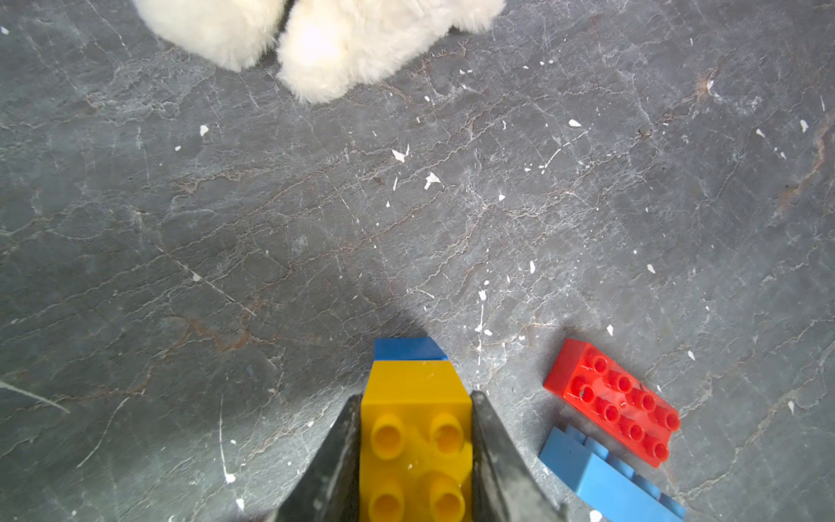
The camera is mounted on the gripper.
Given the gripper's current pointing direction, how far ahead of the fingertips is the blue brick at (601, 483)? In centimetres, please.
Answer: 1.4 cm
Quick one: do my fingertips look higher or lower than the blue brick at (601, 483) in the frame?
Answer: higher
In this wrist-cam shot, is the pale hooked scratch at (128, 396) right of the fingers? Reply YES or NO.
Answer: NO
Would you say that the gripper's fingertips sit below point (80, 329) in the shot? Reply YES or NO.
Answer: YES
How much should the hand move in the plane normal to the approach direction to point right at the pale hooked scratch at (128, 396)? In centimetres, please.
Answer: left by 14.1 cm, down by 3.6 cm
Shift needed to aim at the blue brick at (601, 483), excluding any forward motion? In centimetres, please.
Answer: right by 8.8 cm, down by 6.7 cm
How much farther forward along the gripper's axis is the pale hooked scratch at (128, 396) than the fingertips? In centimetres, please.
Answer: 3.5 cm
